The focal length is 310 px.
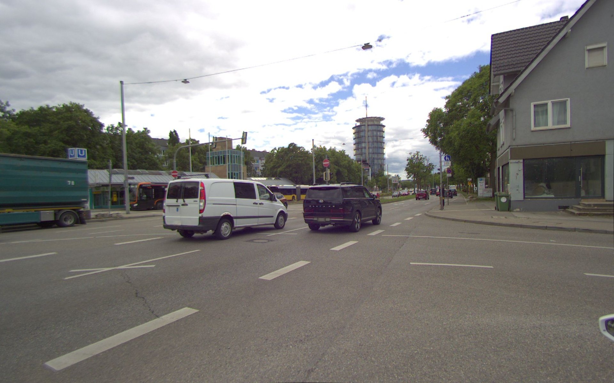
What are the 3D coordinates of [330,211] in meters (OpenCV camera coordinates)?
(0.69, 0.54, 10.06)

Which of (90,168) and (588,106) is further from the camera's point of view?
(90,168)

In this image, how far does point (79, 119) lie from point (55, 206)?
131 feet

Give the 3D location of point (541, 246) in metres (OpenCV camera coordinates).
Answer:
(5.68, 1.25, 7.69)

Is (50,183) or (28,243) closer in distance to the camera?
(28,243)

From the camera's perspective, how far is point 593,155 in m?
16.4

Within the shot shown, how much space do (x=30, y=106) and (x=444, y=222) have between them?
218 feet

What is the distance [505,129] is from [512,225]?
9.15 m

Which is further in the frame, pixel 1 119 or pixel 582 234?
pixel 1 119

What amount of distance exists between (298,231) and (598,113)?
1697 centimetres

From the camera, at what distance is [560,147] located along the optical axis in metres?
16.9

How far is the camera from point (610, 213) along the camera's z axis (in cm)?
1450

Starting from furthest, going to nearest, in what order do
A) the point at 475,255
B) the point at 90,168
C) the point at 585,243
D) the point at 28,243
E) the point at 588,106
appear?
the point at 90,168, the point at 588,106, the point at 28,243, the point at 585,243, the point at 475,255

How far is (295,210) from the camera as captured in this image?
10384 millimetres

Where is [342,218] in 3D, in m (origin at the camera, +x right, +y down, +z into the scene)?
(1.11, 0.79, 10.45)

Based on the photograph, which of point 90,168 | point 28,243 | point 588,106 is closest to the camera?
point 28,243

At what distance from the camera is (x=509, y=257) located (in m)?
6.68

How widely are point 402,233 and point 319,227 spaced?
3.27 meters

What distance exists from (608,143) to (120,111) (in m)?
33.2

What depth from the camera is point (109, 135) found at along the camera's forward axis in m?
55.7

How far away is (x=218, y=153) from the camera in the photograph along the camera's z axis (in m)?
55.3

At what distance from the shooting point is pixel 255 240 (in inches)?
355

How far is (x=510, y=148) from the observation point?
58.8 feet
